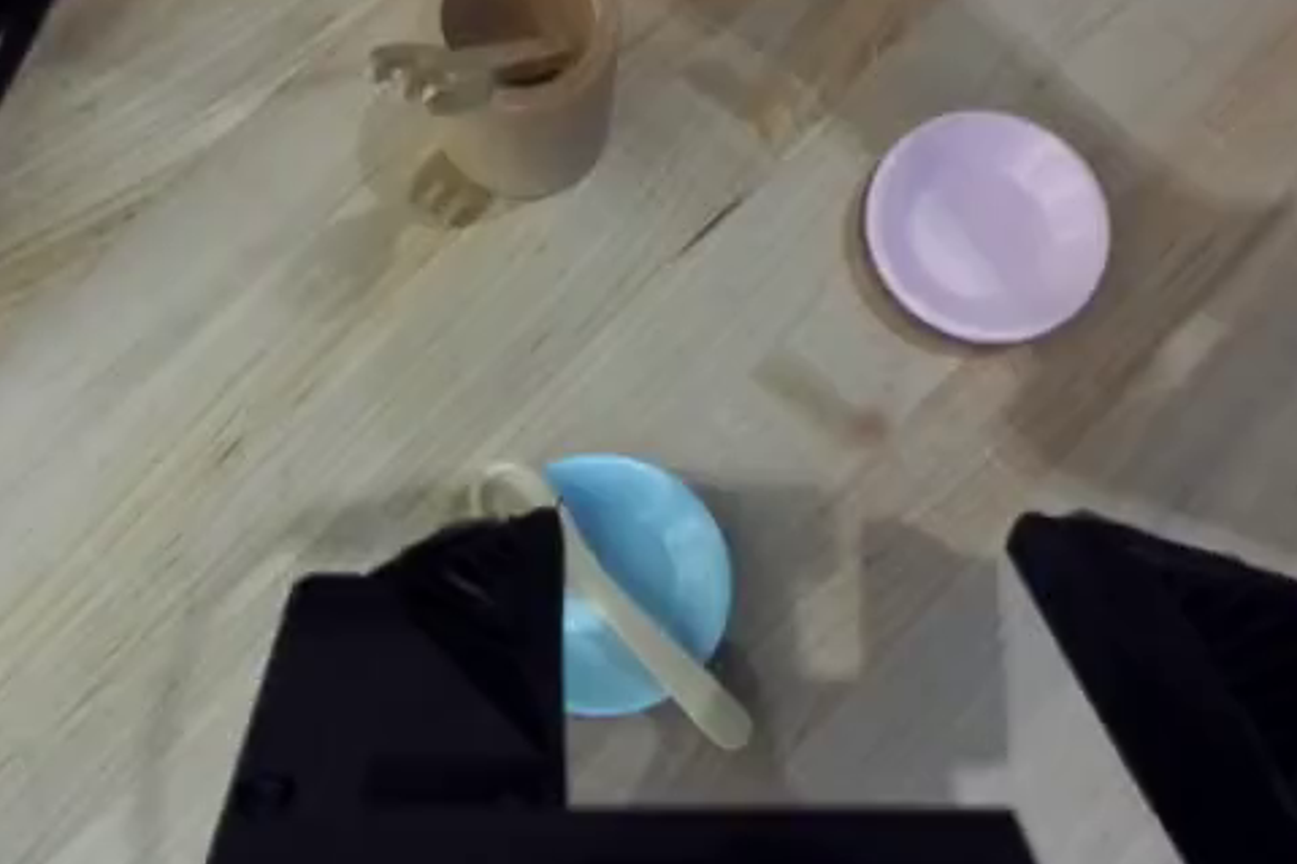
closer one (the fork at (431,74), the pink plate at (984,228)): the fork
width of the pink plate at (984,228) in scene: 8.0 centimeters
